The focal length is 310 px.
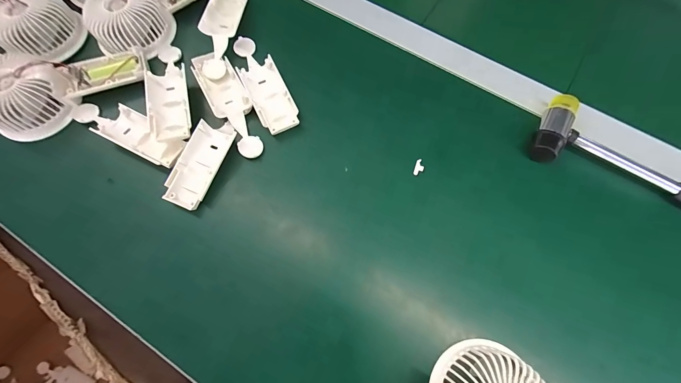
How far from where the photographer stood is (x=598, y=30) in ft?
2.080

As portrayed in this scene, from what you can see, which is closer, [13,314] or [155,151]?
[155,151]

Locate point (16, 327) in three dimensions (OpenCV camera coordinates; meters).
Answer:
(-0.724, 0.304, 0.695)

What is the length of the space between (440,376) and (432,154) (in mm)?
281

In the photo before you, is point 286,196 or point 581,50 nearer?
point 286,196

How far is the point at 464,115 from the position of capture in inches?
16.78

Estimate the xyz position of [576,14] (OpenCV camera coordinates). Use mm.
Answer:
(485, -365, 640)

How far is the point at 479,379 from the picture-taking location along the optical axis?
227 mm

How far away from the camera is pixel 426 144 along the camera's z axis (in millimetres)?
435

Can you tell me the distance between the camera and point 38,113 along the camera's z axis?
307 millimetres

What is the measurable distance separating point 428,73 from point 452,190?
0.538 feet

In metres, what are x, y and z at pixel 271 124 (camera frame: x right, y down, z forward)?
(-0.071, -0.069, 0.322)

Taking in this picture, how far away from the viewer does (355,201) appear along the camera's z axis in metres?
0.412

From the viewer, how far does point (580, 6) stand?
631 millimetres

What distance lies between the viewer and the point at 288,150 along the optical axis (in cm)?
33.7

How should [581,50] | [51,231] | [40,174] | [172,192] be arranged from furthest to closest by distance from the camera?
[581,50] → [51,231] → [40,174] → [172,192]

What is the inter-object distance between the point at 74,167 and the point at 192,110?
166mm

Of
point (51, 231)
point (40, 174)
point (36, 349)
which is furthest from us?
point (36, 349)

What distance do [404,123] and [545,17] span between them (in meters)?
0.509

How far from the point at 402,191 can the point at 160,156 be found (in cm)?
29.7

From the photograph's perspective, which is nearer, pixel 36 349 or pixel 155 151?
pixel 155 151

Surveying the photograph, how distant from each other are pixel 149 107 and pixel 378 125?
0.851 feet

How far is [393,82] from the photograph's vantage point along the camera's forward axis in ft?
1.334
